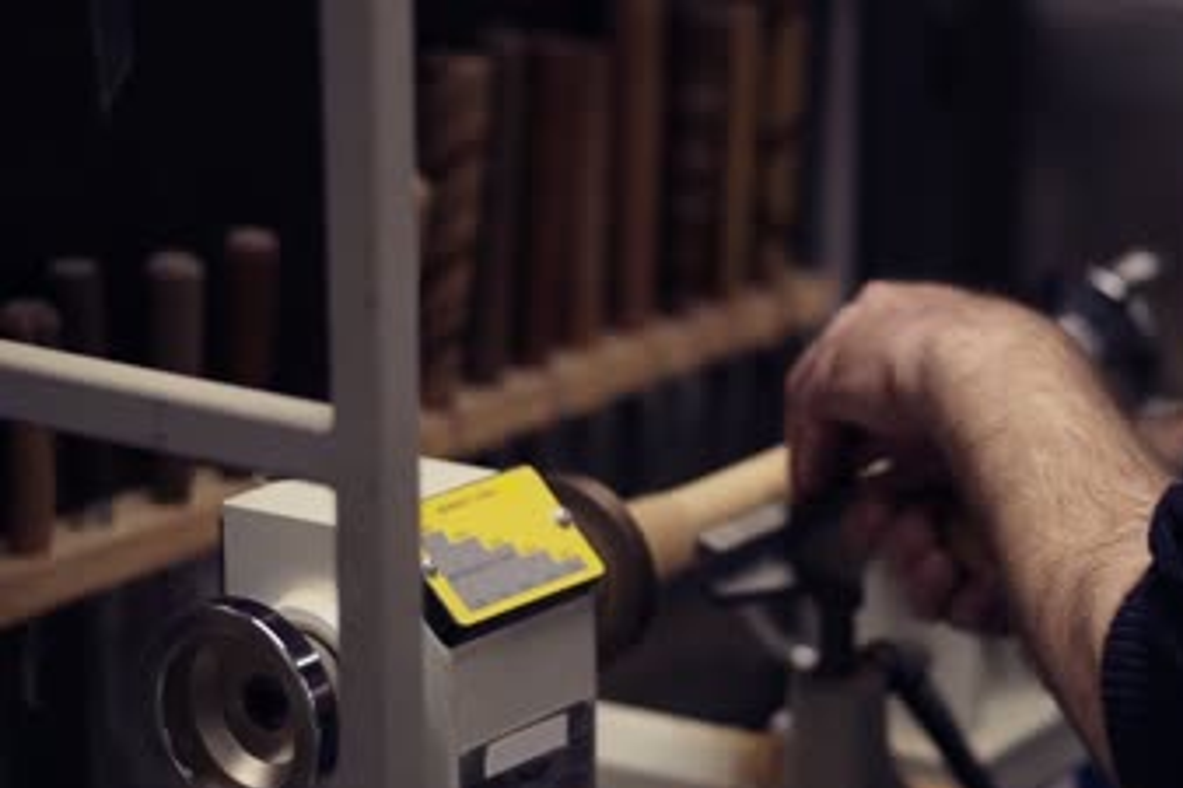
real length of the wooden dowel located at x=502, y=211: 0.28 meters
estimated width of the wooden rod located at x=176, y=348: 0.03 meters
the wooden rod located at x=176, y=348 maximum length: 0.18 meters
the yellow sticker label span across: 0.09 meters
the wooden dowel located at x=502, y=211 measured width: 0.03 meters
